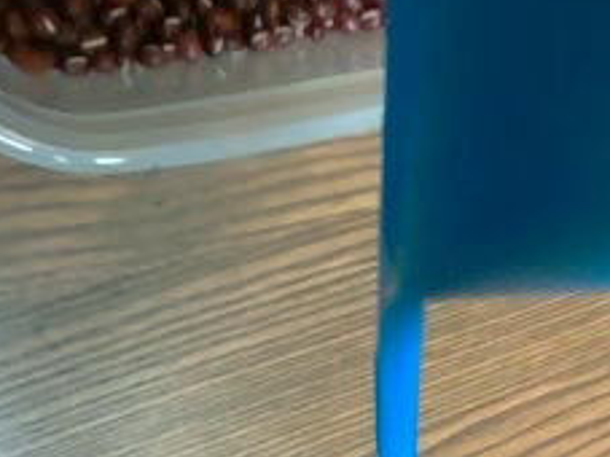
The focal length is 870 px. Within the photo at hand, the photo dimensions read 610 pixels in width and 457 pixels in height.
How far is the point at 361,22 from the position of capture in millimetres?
218

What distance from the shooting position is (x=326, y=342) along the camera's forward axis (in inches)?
11.53

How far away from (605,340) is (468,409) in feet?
0.224

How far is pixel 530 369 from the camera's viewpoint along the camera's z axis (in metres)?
0.336

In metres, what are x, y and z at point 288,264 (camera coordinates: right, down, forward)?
(-0.004, 0.011, 0.278)

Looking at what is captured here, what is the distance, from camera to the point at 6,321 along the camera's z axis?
25.0 centimetres

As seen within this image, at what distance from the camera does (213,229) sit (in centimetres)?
26.5

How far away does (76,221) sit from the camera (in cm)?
24.8

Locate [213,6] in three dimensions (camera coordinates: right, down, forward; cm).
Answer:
(-2.0, -5.1, 20.3)

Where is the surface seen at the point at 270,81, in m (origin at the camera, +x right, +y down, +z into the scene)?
(-0.007, -0.033, 0.197)

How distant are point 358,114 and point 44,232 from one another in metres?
0.101

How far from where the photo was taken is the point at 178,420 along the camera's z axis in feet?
0.922

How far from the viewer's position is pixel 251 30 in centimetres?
20.8

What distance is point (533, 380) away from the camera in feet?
1.107
